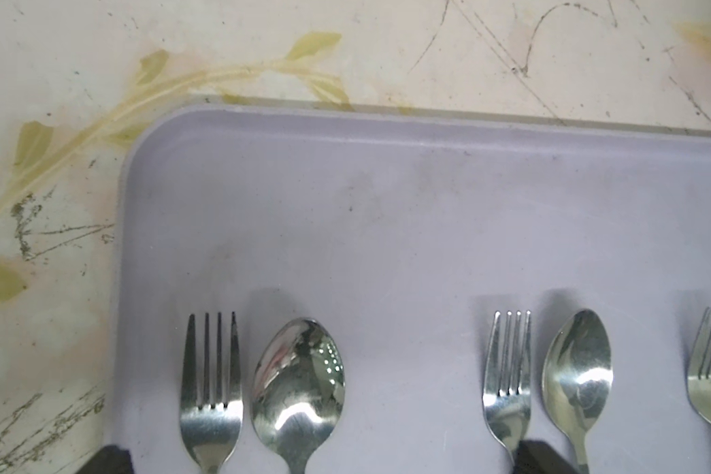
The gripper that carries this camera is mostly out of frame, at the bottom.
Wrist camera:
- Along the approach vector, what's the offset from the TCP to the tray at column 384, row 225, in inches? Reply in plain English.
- In the gripper's forward direction, the gap from the tips to the tray at column 384, row 225 measures 4.8 inches.
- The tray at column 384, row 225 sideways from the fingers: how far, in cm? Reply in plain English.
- With respect to the gripper tips, the lateral displacement of the tray at column 384, row 225 is 2.7 centimeters right.
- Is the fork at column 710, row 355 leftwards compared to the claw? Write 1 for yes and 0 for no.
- 0
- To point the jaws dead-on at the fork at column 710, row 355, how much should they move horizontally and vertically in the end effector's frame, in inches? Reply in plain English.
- Aligning the claw with the fork at column 710, row 355 in the gripper's frame takes 7.8 inches right and 3.1 inches down.
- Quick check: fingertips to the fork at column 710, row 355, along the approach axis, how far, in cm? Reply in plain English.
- Measured along the approach axis, the fingertips are short of the fork at column 710, row 355 by 11.6 centimeters.
